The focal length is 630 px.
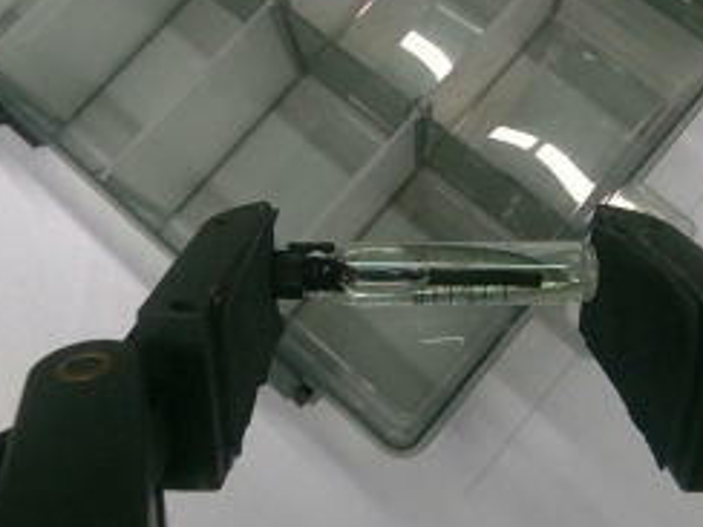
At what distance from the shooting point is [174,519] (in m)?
0.18

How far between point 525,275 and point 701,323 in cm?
2.4

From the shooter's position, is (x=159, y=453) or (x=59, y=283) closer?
(x=159, y=453)

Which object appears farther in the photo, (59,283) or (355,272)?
(59,283)

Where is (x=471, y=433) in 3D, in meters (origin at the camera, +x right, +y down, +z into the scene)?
(0.034, 0.047, 0.175)

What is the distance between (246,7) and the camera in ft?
0.59

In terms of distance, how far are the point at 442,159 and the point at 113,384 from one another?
11.8 centimetres

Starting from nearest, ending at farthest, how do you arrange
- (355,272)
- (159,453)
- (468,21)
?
(159,453) → (355,272) → (468,21)

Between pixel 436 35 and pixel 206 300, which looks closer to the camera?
pixel 206 300

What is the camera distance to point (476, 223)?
0.593 feet

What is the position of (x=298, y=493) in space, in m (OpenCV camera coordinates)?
(-0.015, 0.064, 0.178)

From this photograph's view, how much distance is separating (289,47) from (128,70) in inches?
2.38

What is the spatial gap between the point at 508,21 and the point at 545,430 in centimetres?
11.0

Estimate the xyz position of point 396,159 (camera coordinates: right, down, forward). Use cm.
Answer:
(1.2, -2.7, 15.8)

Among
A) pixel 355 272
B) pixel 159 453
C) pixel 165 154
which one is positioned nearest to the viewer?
pixel 159 453

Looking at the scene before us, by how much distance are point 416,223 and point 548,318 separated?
0.153ft

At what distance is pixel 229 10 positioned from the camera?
19.5 cm

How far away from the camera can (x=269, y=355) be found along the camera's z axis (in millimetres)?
92

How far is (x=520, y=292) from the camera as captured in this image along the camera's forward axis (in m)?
0.09

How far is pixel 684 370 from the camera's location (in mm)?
72

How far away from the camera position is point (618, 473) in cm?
16.9

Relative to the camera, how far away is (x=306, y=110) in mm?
192

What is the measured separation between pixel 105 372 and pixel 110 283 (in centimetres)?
13.3
